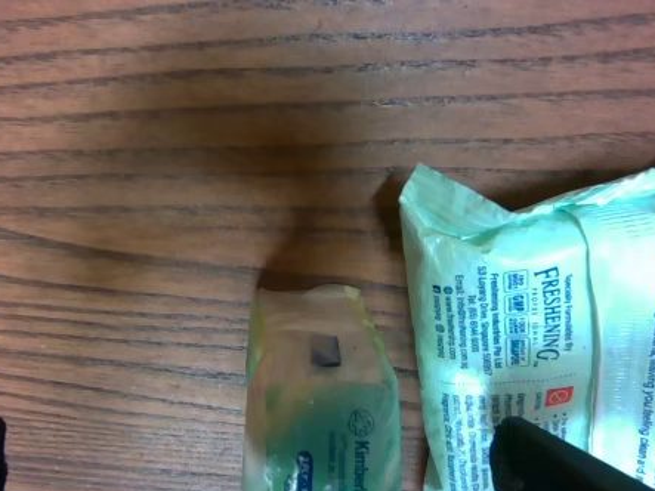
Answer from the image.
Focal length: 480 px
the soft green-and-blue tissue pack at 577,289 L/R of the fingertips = right
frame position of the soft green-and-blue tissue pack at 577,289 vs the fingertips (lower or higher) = higher
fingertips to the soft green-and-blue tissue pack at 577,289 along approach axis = 0.006 metres
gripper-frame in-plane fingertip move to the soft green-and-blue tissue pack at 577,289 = right: 0.058 metres; up: 0.031 metres
